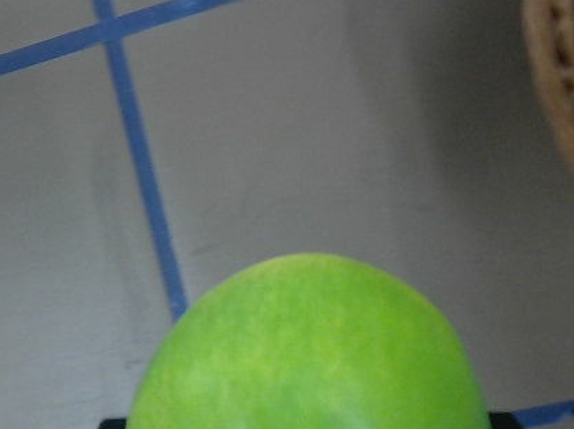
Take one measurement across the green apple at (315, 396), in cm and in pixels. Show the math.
Physical span: about 7.5 cm
Edge pixels: (136, 396), (481, 396)
Span in pixels = 481 - 136 = 345 px
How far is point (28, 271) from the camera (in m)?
0.343
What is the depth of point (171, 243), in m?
0.331
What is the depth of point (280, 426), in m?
0.126
